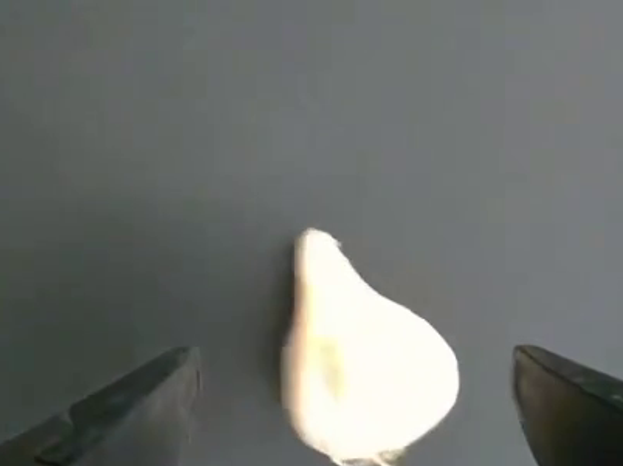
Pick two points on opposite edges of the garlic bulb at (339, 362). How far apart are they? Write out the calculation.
True size ≈ 4.3 cm
Opposite edges: (290, 417), (394, 302)
Size in pixels = sqrt((394 - 290)^2 + (417 - 302)^2) = 155 px
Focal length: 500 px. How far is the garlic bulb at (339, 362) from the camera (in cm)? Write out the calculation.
Depth = focal length * true size / size in pixels = 500 * 4.3 / 155 = 13.9 cm
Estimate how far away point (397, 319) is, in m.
0.14
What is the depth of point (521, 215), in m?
0.18
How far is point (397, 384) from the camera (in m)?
0.13
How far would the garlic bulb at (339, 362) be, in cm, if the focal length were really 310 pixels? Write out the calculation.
Depth = focal length * true size / size in pixels = 310 * 4.3 / 155 = 8.6 cm
